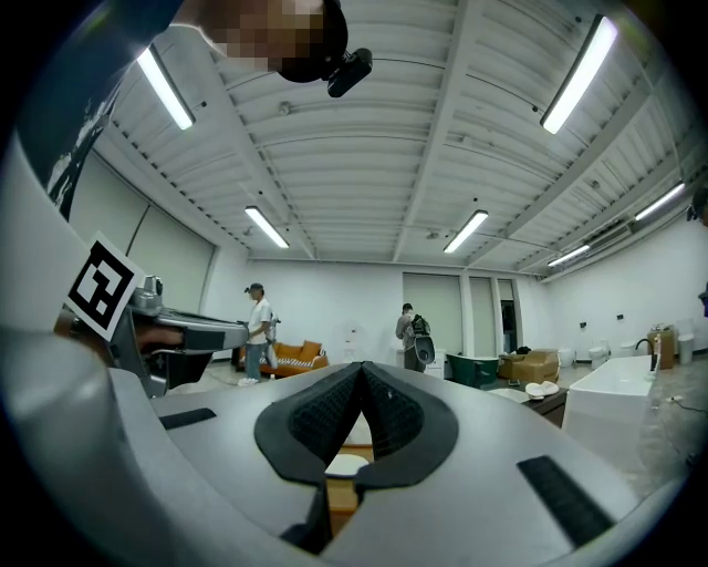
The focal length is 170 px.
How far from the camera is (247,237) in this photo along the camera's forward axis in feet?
10.86

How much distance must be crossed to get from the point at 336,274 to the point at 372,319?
129.1 centimetres

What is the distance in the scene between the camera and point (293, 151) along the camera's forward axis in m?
1.44

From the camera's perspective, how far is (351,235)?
3.10 m

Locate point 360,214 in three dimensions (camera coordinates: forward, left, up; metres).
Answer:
(2.490, 0.030, 1.065)

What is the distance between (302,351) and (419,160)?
12.002 feet

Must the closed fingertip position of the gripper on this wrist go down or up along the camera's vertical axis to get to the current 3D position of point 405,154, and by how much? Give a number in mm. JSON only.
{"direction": "up", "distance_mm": 1376}

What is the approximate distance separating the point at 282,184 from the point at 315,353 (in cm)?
299.6

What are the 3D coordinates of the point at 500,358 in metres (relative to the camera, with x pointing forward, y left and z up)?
(2.831, -2.977, -1.616)

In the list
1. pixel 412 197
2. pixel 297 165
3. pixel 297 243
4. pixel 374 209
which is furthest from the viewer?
pixel 297 243

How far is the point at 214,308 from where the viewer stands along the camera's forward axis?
9.324 feet

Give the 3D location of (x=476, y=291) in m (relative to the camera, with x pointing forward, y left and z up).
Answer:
(3.791, -2.893, -0.220)

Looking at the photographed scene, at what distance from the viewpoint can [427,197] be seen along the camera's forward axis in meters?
2.01

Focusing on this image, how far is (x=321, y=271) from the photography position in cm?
382.8

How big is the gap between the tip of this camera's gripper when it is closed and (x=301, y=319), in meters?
3.73

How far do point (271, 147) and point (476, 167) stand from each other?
223.0 cm

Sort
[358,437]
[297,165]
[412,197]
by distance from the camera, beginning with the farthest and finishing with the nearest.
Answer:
[412,197], [297,165], [358,437]

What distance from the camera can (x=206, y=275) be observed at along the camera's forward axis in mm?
2799

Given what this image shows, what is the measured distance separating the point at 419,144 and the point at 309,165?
1210mm

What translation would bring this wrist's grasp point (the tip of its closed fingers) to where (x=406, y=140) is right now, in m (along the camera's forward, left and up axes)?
(1.186, -0.431, 1.419)

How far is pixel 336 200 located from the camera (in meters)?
2.23

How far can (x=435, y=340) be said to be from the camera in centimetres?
347.4

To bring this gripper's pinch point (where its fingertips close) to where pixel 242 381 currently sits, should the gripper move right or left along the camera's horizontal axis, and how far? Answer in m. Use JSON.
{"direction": "left", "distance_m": 0.918}

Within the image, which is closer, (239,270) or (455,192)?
(455,192)

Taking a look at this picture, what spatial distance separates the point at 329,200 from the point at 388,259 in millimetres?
1911

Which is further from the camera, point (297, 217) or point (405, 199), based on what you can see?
point (297, 217)

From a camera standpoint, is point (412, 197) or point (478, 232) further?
point (478, 232)
